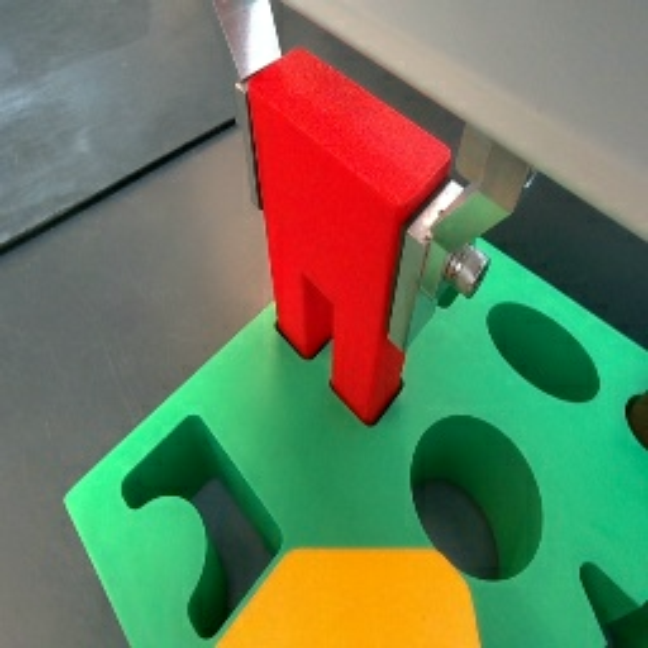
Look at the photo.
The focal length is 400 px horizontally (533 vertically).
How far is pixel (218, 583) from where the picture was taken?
Roughly 0.167 m.
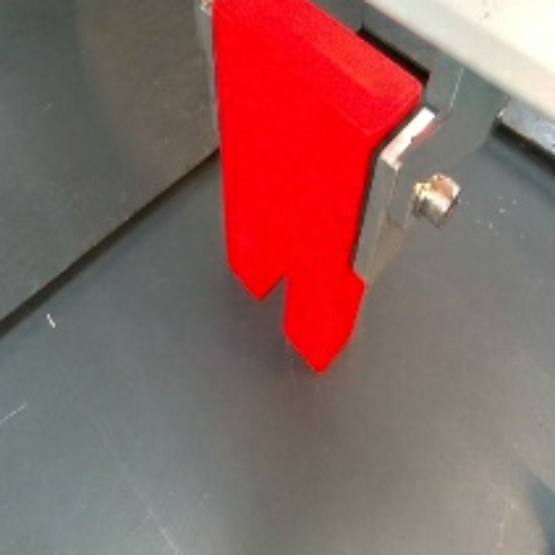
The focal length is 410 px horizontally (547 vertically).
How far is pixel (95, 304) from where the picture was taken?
Roughly 0.191 m.
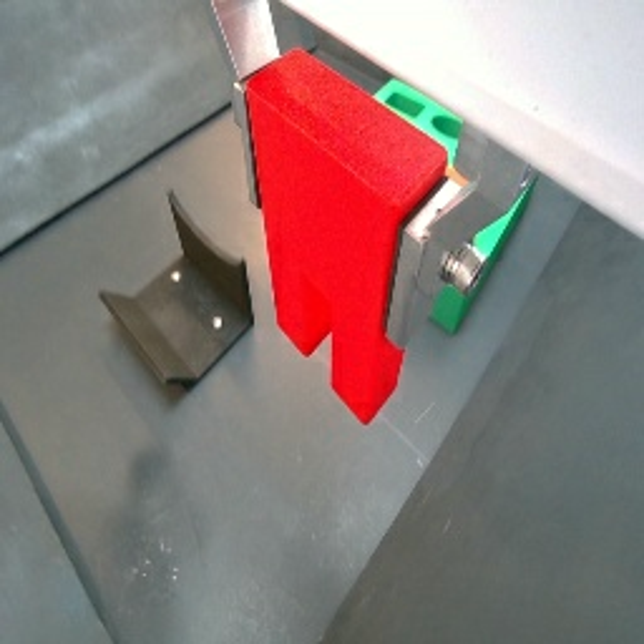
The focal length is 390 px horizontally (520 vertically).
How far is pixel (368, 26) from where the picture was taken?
Roughly 0.083 m.
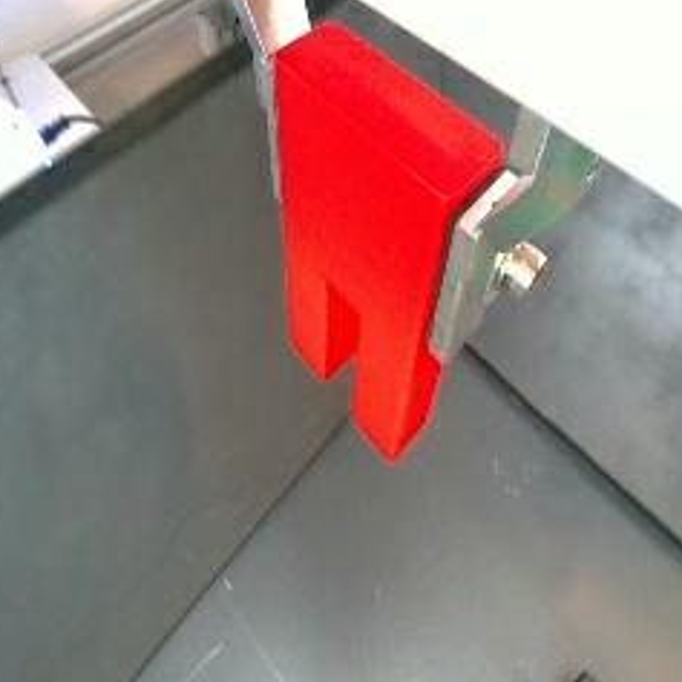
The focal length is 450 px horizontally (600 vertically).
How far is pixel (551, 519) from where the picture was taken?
Roughly 0.349 m.
